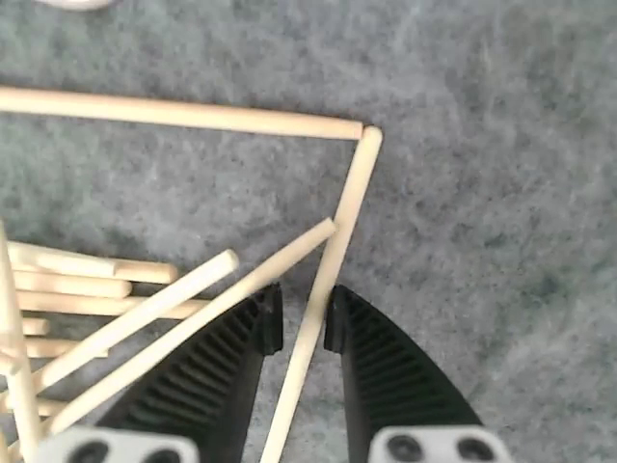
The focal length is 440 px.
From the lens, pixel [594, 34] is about 10.6 centimeters away.
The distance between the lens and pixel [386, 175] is 11.6 centimeters.
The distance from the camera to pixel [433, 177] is 11.6 centimeters.
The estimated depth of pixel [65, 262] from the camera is 11.5 centimeters.
